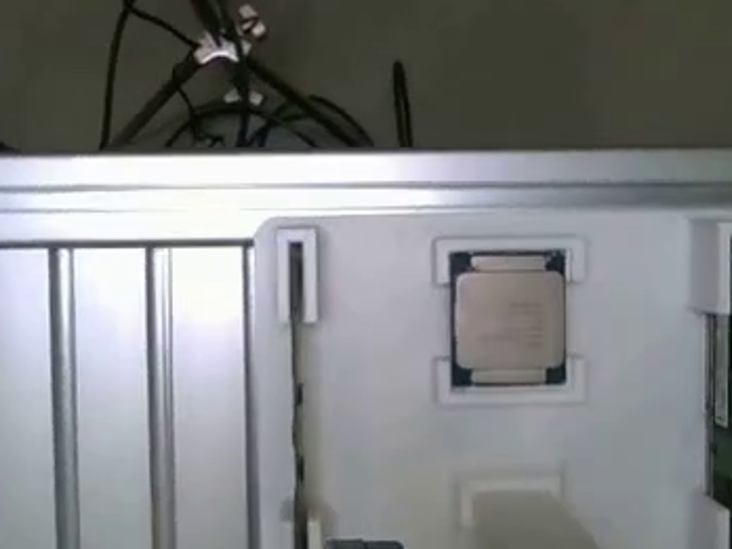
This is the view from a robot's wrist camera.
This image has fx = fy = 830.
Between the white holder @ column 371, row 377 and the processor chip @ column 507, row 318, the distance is 5.8 centimetres.
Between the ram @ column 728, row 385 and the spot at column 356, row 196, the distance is 16.1 centimetres.
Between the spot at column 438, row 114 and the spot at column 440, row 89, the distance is 3.6 centimetres.
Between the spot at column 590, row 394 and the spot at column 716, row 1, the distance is 107.1 centimetres.
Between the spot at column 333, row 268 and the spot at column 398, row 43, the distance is 90.8 centimetres.
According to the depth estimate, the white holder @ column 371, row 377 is 33.2 centimetres from the camera.
